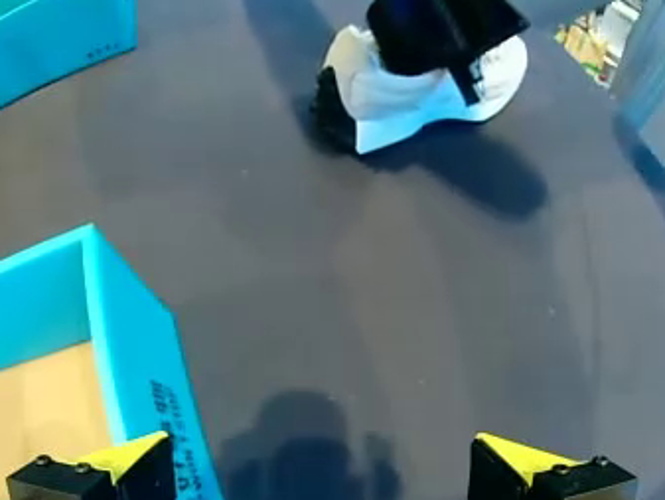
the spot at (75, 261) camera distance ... 21.2 cm
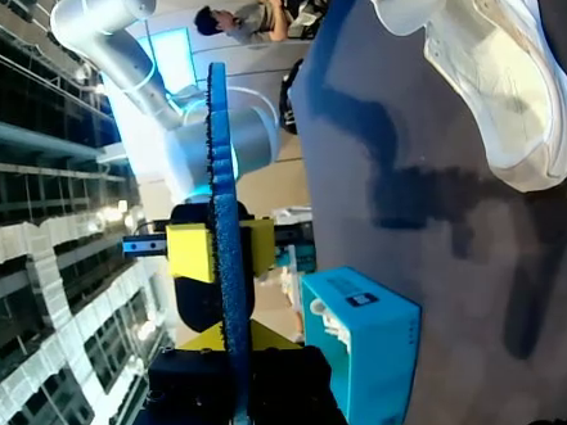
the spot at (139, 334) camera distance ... 634.0 cm
